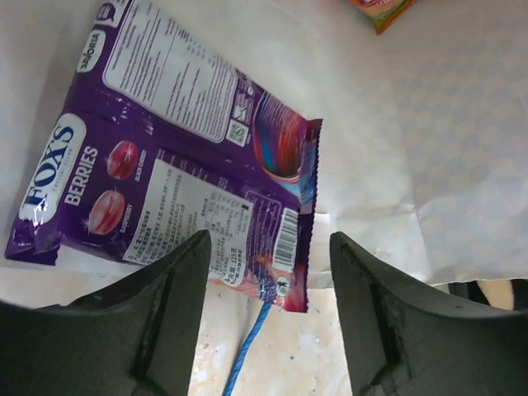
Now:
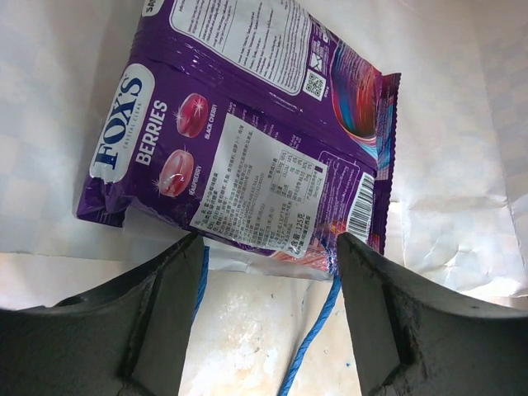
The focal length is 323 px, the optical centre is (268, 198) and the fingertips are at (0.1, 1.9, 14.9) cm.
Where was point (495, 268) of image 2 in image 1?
[405, 265]
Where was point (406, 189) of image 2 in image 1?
[333, 201]
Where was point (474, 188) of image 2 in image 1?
[389, 198]
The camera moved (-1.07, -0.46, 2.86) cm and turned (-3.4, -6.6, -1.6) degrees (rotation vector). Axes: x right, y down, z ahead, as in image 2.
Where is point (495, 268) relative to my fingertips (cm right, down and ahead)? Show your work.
Same point in image 1: (405, 265)
Lens distortion: small
Corrected for the turn = (405, 265) rotated by (3.4, 6.6, 1.6) degrees = (448, 253)
Parallax in x = 448 - 495 = -47 px
Pixels from centre = 448 - 268 = 180 px
Depth = (focal length · move right - pixels from centre · move ahead) / parallax = (323 · (-1.07) - 180 · 2.86) / (-47) = (-345.61 - 514.8) / (-47) = -860.41 / (-47) = 18.3 cm
Right of the camera = (x - centre x) · depth / focal length = (495 - 268) · 18.3 / 323 = 12.9 cm
Down from the camera = (y - centre y) · depth / focal length = (268 - 198) · 18.3 / 323 = 4.0 cm
From the fingertips = (right, down, depth) - fingertips = (12.9, 4.0, 18.3) - (0.1, 1.9, 14.9) = (12.8, 2.1, 3.4) cm
Between the fingers? no
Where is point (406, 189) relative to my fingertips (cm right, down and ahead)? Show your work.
Same point in image 1: (333, 201)
Lens distortion: small
Corrected for the turn = (333, 201) rotated by (3.4, 6.6, 1.6) degrees = (373, 184)
Parallax in x = 373 - 406 = -33 px
Pixels from centre = 373 - 268 = 105 px
Depth = (focal length · move right - pixels from centre · move ahead) / parallax = (323 · (-1.07) - 105 · 2.86) / (-33) = (-345.61 - 300.3) / (-33) = -645.91 / (-33) = 19.6 cm
Right of the camera = (x - centre x) · depth / focal length = (406 - 268) · 19.6 / 323 = 8.4 cm
Down from the camera = (y - centre y) · depth / focal length = (189 - 198) · 19.6 / 323 = -0.5 cm
From the fingertips = (right, down, depth) - fingertips = (8.4, -0.5, 19.6) - (0.1, 1.9, 14.9) = (8.3, -2.4, 4.7) cm
Between the fingers? no
